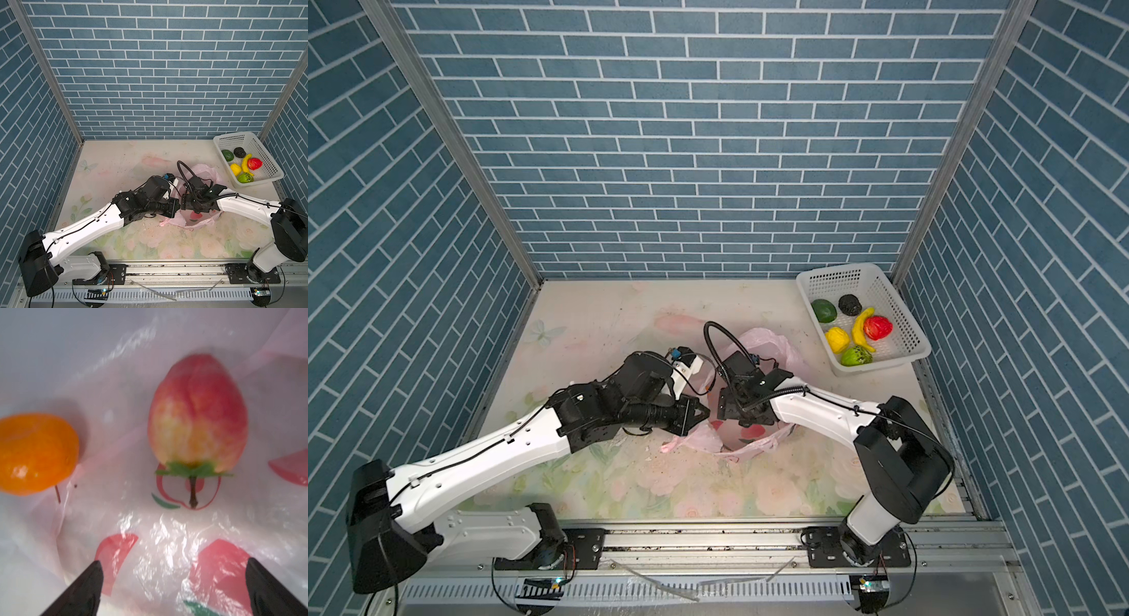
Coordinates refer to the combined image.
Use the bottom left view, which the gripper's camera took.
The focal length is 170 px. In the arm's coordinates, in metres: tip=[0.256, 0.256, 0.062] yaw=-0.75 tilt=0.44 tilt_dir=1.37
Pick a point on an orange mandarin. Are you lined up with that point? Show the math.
Orange mandarin: pixel (25, 453)
Going straight down, the gripper lands at: (184, 526)
Offset right in the picture ≈ -0.099 m
Offset up in the picture ≈ 0.055 m
Picture right, in the arm's axes = (cos(yaw), sin(yaw)) = (cos(-0.75), sin(-0.75)) = (0.732, -0.682)
Picture up, in the arm's axes = (-sin(yaw), cos(yaw)) = (0.682, 0.732)
Move = offset right × picture right + offset up × picture up = -0.099 × (0.732, -0.682) + 0.055 × (0.682, 0.732) = (-0.035, 0.108) m
Goal = tip + move = (0.256, 0.256) + (-0.035, 0.108) = (0.221, 0.364) m
Distance to move = √((-0.035)² + 0.108²) = 0.114 m
Lined up (within 0.02 m)? 0.114 ≥ 0.02, so no
